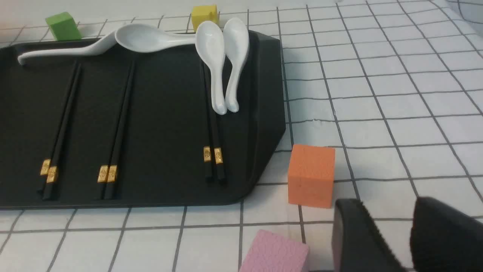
How long is it, the orange cube at (x=311, y=175)? (Unit: mm)
=> around 50 mm
Quick check: the orange cube at (x=311, y=175) wider than 80 mm?
=> No.
From where this photo was taken, how far away is the tray at (x=166, y=125)? (Unit: mm)
=> Depth: 382 mm.
I need to know which is nearer the camera, the pink cube at (x=273, y=253) or the orange cube at (x=311, y=175).
=> That would be the pink cube.
